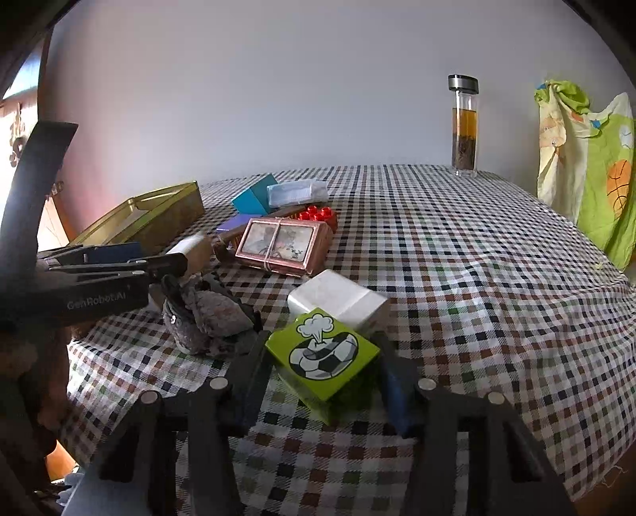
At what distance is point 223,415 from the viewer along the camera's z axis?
0.203 feet

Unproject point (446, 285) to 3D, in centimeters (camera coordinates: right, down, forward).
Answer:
(8.9, 0.9, 15.6)

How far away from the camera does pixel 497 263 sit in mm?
168

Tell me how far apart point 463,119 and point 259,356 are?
0.512m

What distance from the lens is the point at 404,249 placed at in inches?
7.92

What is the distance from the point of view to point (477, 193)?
31.5 cm

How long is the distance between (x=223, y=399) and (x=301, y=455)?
4.5cm

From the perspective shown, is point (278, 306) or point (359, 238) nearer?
point (278, 306)

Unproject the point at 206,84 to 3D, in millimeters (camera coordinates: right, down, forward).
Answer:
(-266, -440, 395)

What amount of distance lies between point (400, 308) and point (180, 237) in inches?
11.00

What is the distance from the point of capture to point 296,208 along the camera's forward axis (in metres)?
0.237

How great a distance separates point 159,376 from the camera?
0.376 feet

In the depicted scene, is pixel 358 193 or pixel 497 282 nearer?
pixel 497 282

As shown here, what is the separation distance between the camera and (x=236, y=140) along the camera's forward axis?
482mm

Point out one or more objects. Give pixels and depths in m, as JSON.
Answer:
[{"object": "green block", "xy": [322, 357], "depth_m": 0.089}, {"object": "white cube", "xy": [338, 302], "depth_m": 0.128}]

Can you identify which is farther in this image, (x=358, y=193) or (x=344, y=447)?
(x=358, y=193)

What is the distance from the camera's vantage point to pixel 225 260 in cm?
20.6

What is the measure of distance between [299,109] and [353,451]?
1.804 ft
